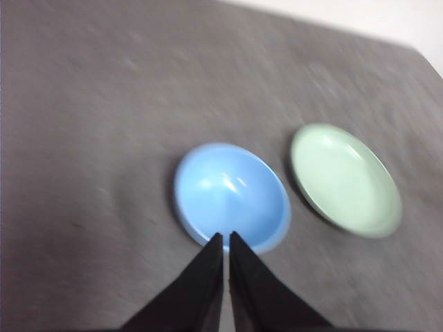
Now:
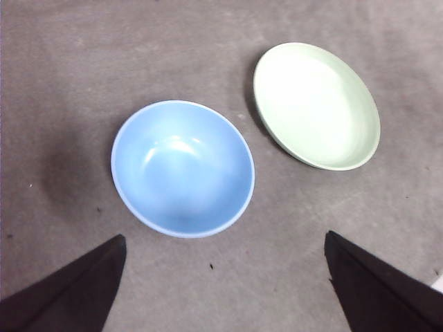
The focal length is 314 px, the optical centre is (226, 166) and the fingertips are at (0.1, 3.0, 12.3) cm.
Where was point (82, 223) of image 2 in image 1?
[138, 229]
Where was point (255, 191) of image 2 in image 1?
[282, 237]
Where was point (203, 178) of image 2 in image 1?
[242, 214]
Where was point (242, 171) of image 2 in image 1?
[276, 212]
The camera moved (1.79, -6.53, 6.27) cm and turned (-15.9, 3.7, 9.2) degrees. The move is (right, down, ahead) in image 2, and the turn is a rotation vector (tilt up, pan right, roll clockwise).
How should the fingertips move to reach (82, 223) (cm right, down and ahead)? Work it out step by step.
Same point in image 1: (138, 229)
Lens distortion: small
With the camera's turn undone = (138, 229) rotated by (15.9, -3.7, -9.2) degrees = (122, 157)
Disparity in y = 157 - 223 = -66 px
Pixels from centre = 157 - 166 = -9 px
Depth = (focal length * move down - pixels from centre * move ahead) / disparity = (314 * (-6.53) - (-9) * 6.27) / (-66) = (-2050.42 - (-56.43)) / (-66) = -1993.99 / (-66) = 30.2 cm
Right of the camera = (x - centre x) * depth / focal length = (82 - 226) * 30.2 / 314 = -13.8 cm
Down from the camera = (y - centre y) * depth / focal length = (223 - 166) * 30.2 / 314 = 5.5 cm
Offset = (right, down, depth) - fingertips = (-13.8, 5.5, 30.2) - (0.1, 3.0, 12.3) = (-13.9, 2.5, 17.9) cm
Between the fingers? no
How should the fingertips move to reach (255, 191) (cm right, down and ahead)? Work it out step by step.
Same point in image 1: (282, 237)
Lens distortion: small
With the camera's turn undone = (282, 237) rotated by (15.9, -3.7, -9.2) degrees = (264, 141)
Disparity in y = 141 - 191 = -50 px
Pixels from centre = 141 - 166 = -25 px
Depth = (focal length * move down - pixels from centre * move ahead) / disparity = (314 * (-6.53) - (-25) * 6.27) / (-50) = (-2050.42 - (-156.75)) / (-50) = -1893.67 / (-50) = 37.9 cm
Right of the camera = (x - centre x) * depth / focal length = (255 - 226) * 37.9 / 314 = 3.5 cm
Down from the camera = (y - centre y) * depth / focal length = (191 - 166) * 37.9 / 314 = 3.0 cm
Offset = (right, down, depth) - fingertips = (3.5, 3.0, 37.9) - (0.1, 3.0, 12.3) = (3.4, 0.0, 25.6) cm
Between the fingers? no
